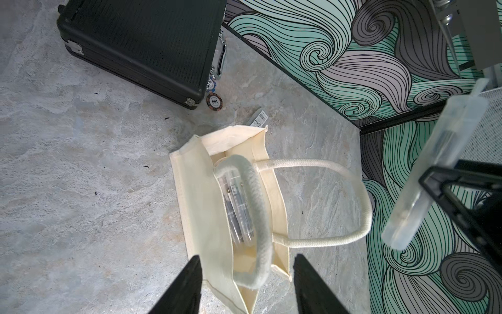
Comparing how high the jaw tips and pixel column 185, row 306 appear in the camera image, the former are higher.
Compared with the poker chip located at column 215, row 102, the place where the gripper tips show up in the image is lower.
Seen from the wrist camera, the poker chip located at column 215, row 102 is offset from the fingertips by 7.7 cm left.
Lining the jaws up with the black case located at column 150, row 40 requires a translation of 16.6 cm left and 12.3 cm up.
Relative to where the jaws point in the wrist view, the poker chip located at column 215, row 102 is 1.3 cm up.
